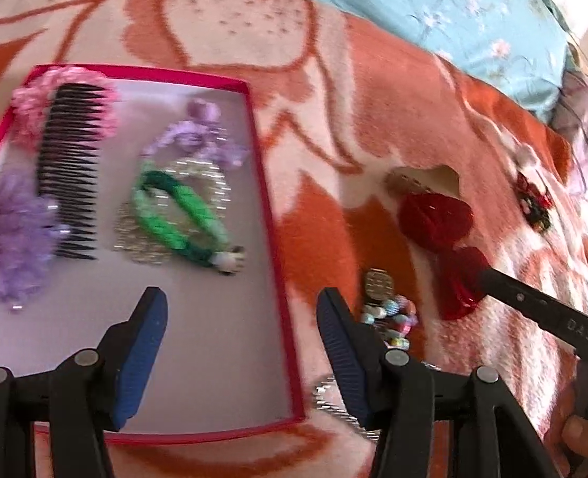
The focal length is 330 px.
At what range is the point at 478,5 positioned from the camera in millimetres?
436

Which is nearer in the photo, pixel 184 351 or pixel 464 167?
pixel 184 351

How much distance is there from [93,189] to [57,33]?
0.23 m

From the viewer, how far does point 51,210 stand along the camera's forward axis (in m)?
0.15

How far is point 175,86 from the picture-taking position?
26.6 cm

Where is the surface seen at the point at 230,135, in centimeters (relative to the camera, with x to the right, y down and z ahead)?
(-5.0, -8.2, 24.8)

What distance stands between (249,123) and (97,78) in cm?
13.9

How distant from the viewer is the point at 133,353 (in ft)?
0.25

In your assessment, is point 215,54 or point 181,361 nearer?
point 181,361

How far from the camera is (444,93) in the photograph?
1.600ft

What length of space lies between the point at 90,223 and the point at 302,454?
8.11 inches

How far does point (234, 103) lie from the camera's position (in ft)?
0.93

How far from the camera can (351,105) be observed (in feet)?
1.26

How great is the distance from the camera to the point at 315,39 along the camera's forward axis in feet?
1.25

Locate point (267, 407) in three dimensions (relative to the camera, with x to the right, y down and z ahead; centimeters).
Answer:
(-1.2, 10.2, 17.9)

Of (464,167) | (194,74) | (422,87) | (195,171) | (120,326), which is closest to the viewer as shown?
(120,326)

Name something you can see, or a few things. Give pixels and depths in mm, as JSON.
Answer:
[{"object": "shallow pink-rimmed box", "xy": [276, 266], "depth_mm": 210}, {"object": "black comb", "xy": [69, 171], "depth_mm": 185}]

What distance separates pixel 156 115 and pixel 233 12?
0.661 feet
